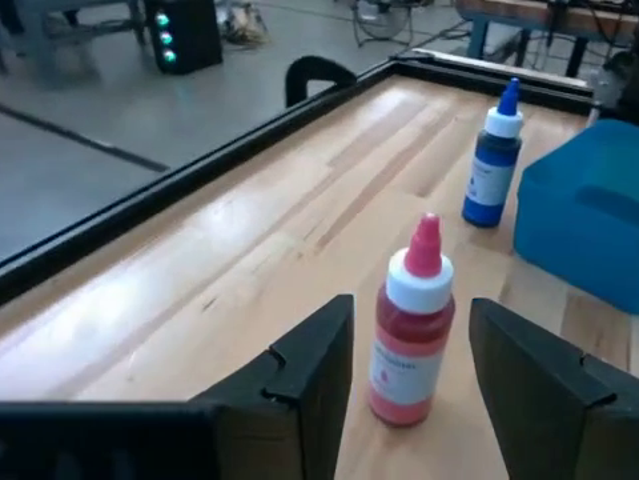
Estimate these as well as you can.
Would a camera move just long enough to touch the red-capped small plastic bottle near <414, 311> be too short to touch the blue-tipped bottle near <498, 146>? yes
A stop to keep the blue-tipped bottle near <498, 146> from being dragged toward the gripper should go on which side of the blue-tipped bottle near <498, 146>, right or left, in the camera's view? left
